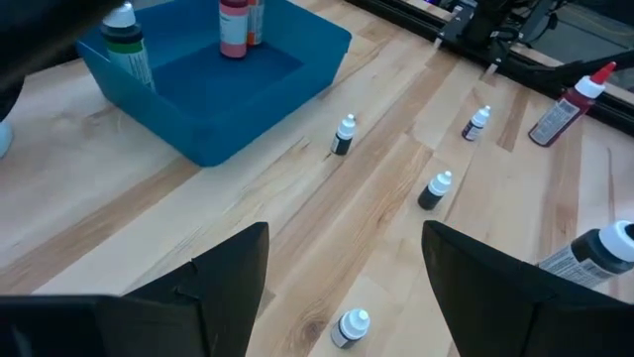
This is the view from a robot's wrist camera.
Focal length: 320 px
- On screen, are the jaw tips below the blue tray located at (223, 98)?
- yes
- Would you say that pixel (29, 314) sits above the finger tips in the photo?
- no
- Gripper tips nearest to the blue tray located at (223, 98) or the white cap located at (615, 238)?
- the white cap
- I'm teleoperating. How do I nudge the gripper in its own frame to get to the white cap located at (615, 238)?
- right: 20.6 cm / down: 6.3 cm / forward: 10.8 cm
